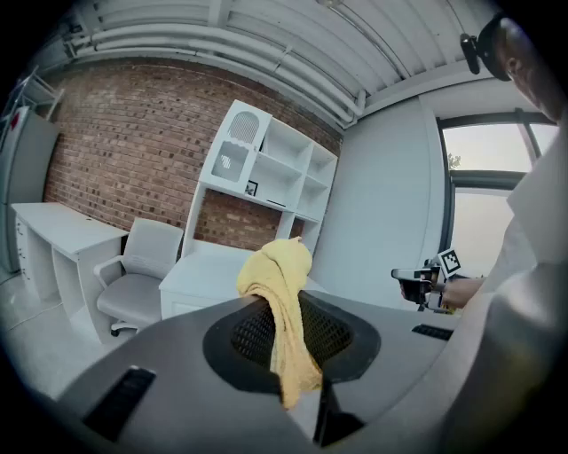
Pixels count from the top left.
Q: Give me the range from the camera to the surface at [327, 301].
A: 8.3 centimeters
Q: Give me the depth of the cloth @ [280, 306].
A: 9.3 centimeters
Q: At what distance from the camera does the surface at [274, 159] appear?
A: 92.9 centimeters
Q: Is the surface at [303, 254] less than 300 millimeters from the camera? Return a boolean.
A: True
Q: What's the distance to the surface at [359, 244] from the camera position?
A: 115.2 centimeters
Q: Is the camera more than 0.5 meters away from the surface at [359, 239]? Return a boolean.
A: True
